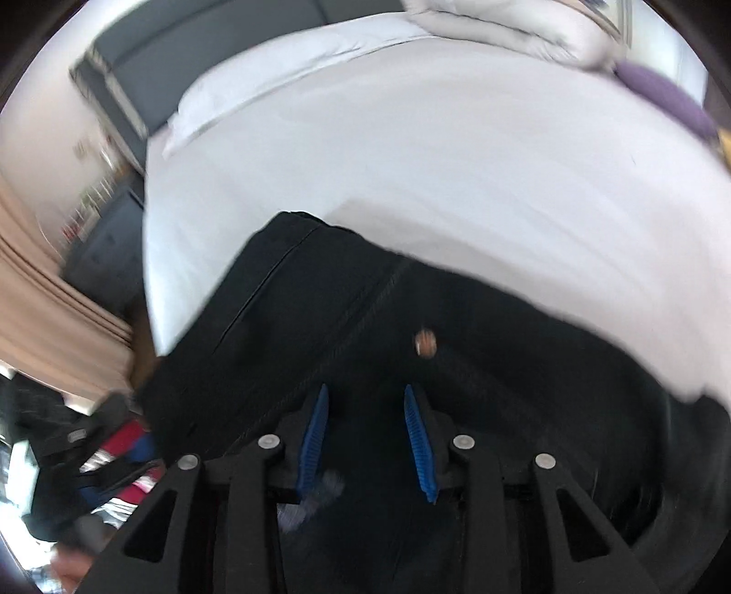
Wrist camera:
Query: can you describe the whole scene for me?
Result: a black gripper with blue pads is in front of a dark piece of clothing, with a bed covered in white bedding behind it. the bed has a dark headboard, and there's a dark nightstand and a beige curtain on the left. something purple sits at the far right side of the bed.
Query: How much distance separates the camera from pixel (375, 498), in centimetres? Digits only.
Result: 10.6
Query: How far is the copper rivet @ (425, 344) from where the picture was taken, in centimetres? Digits only.
Result: 13.6
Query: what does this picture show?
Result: it shows a gripper facing a black garment with a copper-colored button, in a bedroom with a white bed.
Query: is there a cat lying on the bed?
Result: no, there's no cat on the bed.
Query: Estimate depth: the pants @ (366, 329). (Unit: centimetres) Digits only.
Result: 14.5
